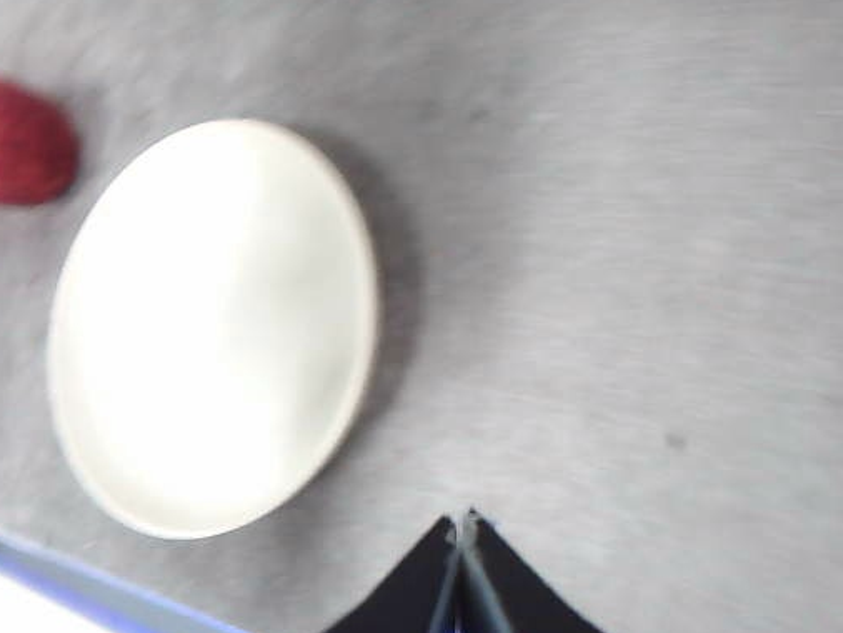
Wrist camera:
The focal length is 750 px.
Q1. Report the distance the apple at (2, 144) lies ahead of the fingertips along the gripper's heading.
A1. 0.309 metres

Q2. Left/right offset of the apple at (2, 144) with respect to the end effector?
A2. 0.250 metres left

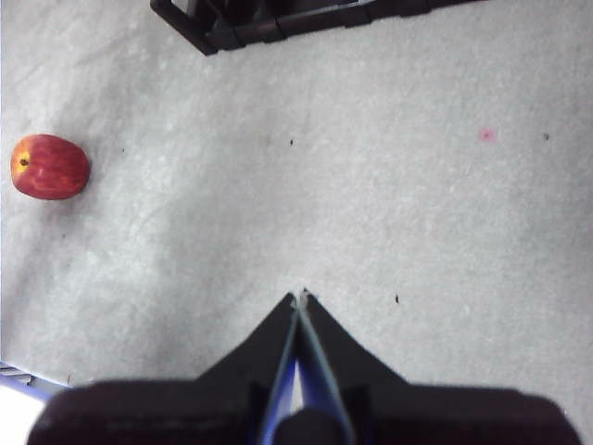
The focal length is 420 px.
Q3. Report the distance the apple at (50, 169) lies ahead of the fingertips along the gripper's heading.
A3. 0.316 metres

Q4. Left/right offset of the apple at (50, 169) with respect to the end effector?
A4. 0.265 metres left

